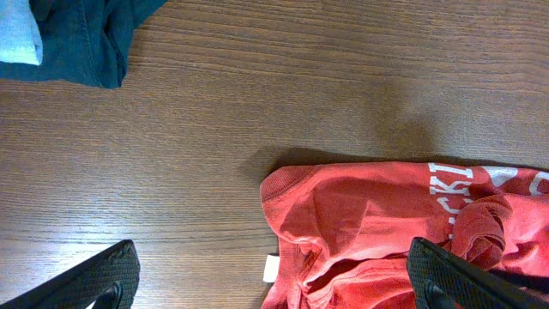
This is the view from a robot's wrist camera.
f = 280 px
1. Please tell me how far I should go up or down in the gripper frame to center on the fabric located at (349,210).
down by 7.7 cm
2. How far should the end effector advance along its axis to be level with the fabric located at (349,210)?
roughly 12.4 cm
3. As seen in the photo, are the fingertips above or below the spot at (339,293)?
above
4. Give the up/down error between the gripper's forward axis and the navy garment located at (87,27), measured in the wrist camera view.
up by 6.8 cm
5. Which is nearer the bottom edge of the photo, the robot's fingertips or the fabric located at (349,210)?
the robot's fingertips
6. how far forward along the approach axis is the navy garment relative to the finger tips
roughly 11.8 cm
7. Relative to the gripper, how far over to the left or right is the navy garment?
left by 11.7 cm
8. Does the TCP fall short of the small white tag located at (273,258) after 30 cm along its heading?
no
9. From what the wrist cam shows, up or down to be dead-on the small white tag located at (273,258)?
down
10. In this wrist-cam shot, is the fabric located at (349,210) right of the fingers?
yes
